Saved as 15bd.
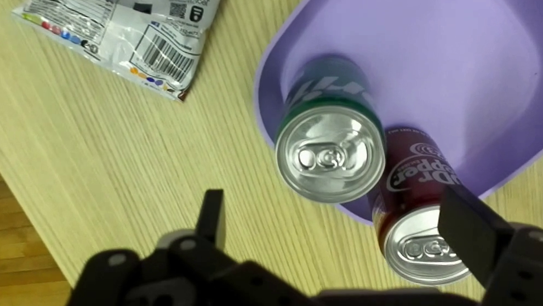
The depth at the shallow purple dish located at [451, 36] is 10.7 inches.
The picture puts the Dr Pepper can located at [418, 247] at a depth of 8.5 inches.
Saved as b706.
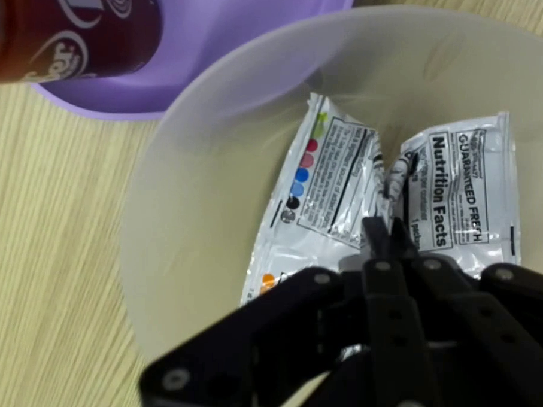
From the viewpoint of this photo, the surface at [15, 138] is 10.9 inches away.
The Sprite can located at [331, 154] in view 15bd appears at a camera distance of 7.8 inches.
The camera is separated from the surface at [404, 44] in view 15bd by 10.8 inches.
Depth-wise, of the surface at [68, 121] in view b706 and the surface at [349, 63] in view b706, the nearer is the surface at [349, 63] in view b706.
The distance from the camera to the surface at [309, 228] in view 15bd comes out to 13.7 inches.
